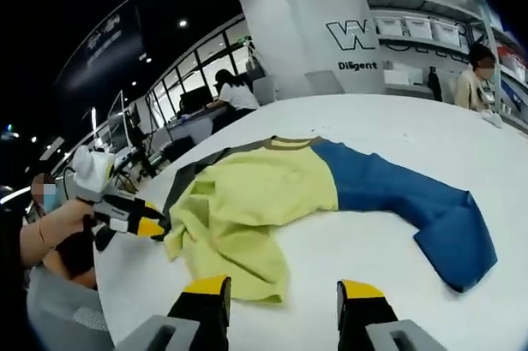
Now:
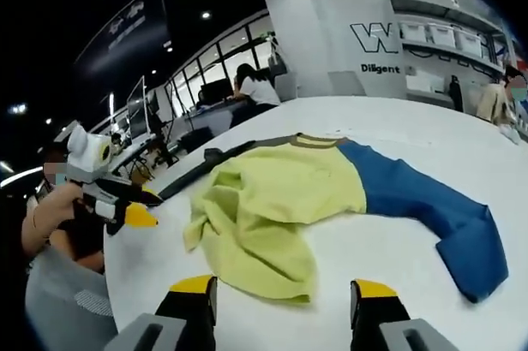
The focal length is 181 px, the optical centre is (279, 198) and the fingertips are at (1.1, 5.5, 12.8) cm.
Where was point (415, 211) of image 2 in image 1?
[390, 203]
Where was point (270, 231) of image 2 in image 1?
[244, 235]
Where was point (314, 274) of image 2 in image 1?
[285, 275]
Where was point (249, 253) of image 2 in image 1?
[225, 258]
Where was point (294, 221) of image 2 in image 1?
[266, 223]
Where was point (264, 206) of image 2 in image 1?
[237, 212]
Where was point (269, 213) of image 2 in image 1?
[242, 218]
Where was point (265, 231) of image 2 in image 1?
[239, 236]
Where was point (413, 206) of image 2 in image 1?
[387, 199]
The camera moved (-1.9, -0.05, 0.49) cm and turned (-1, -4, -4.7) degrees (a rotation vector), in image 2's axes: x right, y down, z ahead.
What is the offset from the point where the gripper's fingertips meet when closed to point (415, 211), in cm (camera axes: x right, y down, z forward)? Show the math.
Match in image 1: (390, 203)
Lens distortion: too large to triangulate
Estimated depth ≈ 16.3 cm
Right of the camera ≈ 15.4 cm
Down from the camera ≈ 1.4 cm
Offset = (right, down, depth) − fingertips = (15.4, 1.4, 16.3) − (1.1, 5.5, 12.8) = (14.3, -4.1, 3.5) cm
Would the fingertips close on that exact spot? no
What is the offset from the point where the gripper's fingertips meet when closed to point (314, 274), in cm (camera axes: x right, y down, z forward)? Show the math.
Match in image 1: (285, 275)
Lens distortion: too large to triangulate
Estimated depth ≈ 15.1 cm
Right of the camera ≈ 3.2 cm
Down from the camera ≈ 6.9 cm
Offset = (right, down, depth) − fingertips = (3.2, 6.9, 15.1) − (1.1, 5.5, 12.8) = (2.1, 1.4, 2.3) cm
Would the fingertips close on that exact spot? no
